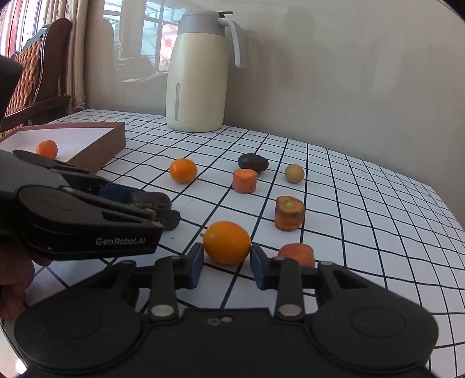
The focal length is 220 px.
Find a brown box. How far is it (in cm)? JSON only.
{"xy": [91, 150], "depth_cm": 24.2}
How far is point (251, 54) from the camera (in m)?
0.436
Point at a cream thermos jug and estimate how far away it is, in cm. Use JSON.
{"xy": [197, 75], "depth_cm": 37.5}
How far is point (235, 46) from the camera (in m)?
0.345
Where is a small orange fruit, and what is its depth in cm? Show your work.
Position in the image: (226, 242)
Endpoints: (226, 221), (226, 264)
Size in pixels = 264 - 221 = 43 px
Physical size: about 2.9 cm
Depth = focal length * physical size / size in pixels = 220 * 2.9 / 43 = 14.8 cm
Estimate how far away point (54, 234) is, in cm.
6.9
